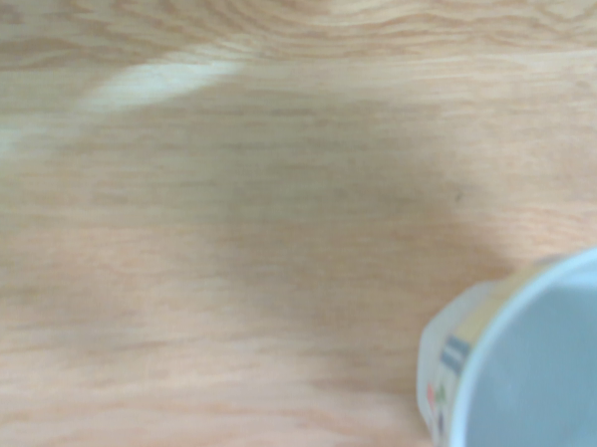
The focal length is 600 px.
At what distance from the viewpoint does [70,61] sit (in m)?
0.205

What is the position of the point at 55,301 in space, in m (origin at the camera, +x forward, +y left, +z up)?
(0.203, 0.081, -0.026)

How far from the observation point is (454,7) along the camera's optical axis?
0.696 ft

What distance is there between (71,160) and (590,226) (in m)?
0.180

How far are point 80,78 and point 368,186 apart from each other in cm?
10.5

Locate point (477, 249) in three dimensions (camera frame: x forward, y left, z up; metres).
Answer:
(0.211, -0.062, -0.009)

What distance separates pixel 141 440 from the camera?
0.203 m

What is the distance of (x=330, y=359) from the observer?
20.7 cm

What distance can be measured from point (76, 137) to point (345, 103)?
93 mm

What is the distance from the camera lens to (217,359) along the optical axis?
20.5 cm

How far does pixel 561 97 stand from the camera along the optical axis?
8.42 inches

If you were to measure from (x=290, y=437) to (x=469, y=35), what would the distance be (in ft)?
0.499

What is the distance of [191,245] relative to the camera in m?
0.206

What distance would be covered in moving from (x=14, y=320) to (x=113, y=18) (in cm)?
10.7

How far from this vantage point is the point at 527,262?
21.2 centimetres

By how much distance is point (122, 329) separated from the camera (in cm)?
20.3

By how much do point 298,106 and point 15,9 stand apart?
0.330 feet

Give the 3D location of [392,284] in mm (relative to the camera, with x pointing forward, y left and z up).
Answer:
(209, -32, -21)
